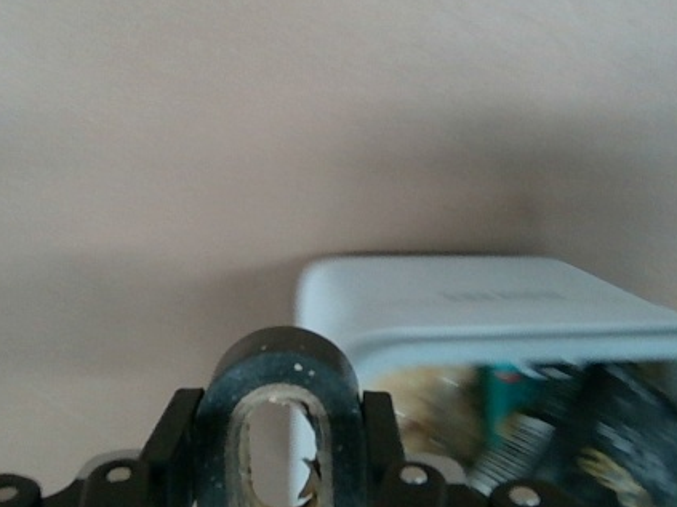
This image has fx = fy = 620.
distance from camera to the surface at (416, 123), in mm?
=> 298 mm
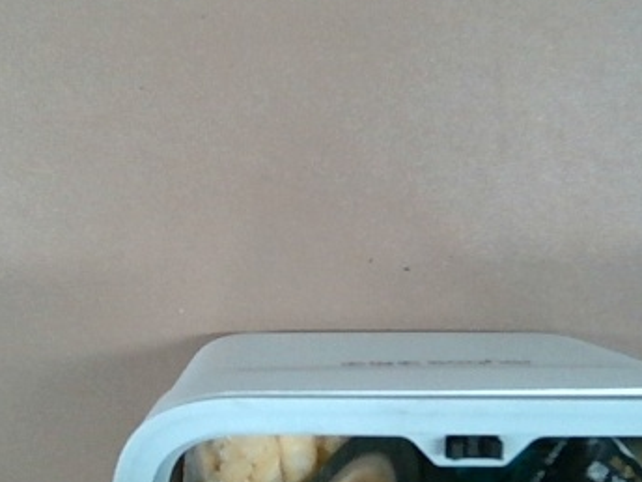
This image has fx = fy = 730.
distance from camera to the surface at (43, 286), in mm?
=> 253 mm
